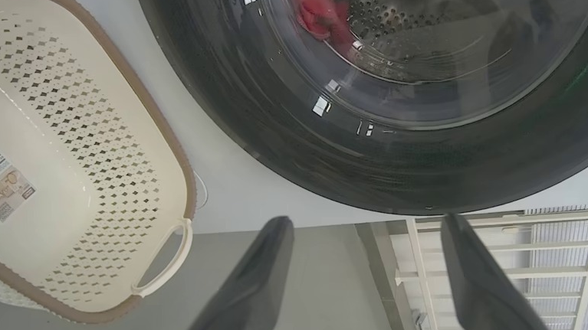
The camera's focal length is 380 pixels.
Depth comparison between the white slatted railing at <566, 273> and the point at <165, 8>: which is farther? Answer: the white slatted railing at <566, 273>
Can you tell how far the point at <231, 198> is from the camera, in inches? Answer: 22.5 inches
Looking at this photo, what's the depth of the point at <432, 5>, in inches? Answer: 16.1 inches
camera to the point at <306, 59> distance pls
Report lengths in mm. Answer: 423 millimetres
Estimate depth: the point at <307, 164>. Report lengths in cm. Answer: 43.0 centimetres
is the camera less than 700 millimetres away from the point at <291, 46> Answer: yes
